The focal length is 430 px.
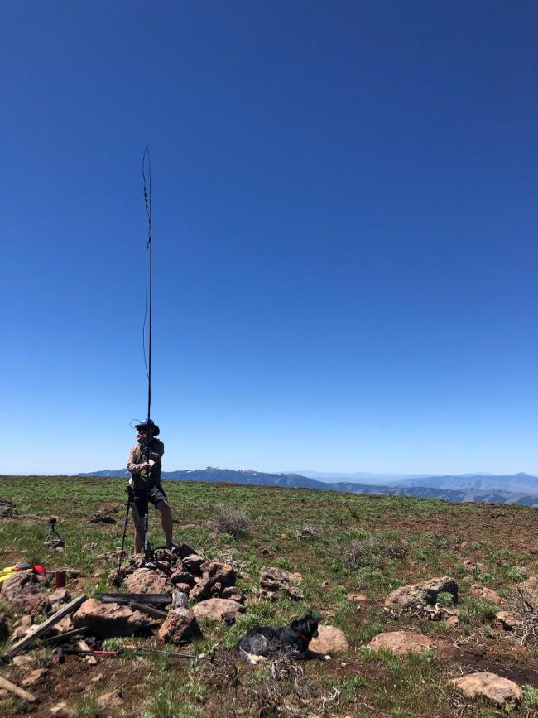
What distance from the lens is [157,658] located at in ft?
17.2

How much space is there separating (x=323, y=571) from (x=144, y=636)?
6.27 m

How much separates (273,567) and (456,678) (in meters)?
5.55

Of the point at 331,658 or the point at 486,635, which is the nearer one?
the point at 331,658

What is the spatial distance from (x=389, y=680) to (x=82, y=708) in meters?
3.53

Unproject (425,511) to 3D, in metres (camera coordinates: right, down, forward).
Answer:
(9.23, 9.01, 25.44)

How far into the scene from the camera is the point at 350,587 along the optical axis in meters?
9.95

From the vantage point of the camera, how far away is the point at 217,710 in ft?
14.0

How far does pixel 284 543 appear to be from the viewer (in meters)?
14.3

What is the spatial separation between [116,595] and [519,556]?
12.9 metres

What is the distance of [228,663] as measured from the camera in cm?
511

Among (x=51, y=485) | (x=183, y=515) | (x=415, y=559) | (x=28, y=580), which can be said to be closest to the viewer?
(x=28, y=580)

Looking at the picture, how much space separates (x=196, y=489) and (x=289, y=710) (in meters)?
31.9

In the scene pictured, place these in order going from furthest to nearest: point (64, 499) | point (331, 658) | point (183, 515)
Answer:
point (64, 499)
point (183, 515)
point (331, 658)

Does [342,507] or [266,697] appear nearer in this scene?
[266,697]

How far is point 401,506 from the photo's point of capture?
1116 inches

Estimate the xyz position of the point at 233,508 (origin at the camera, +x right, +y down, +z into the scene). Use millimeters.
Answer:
(-1761, 7456, 21516)

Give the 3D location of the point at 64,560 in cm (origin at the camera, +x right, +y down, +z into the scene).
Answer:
(-468, 461, 985)

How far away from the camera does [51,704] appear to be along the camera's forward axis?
165 inches

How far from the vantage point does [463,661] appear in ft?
19.6

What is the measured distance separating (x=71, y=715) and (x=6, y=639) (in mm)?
2028

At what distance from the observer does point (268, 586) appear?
340 inches

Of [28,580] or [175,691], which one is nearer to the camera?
[175,691]
